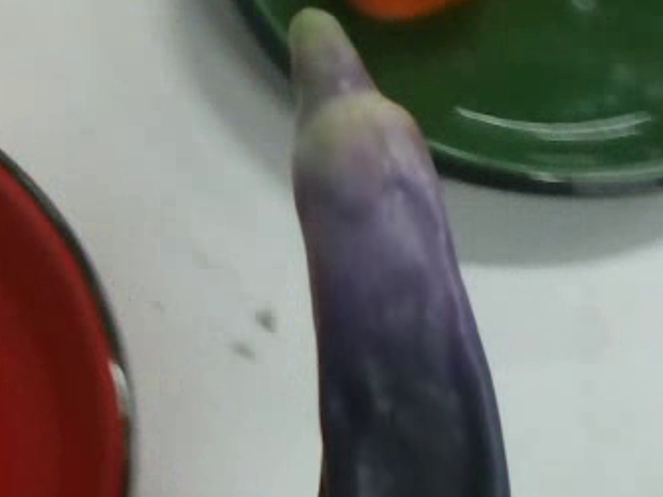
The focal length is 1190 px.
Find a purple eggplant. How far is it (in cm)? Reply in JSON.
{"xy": [414, 482], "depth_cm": 16.2}
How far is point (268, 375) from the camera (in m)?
0.36
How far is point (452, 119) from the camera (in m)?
0.36
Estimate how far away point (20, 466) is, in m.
0.35
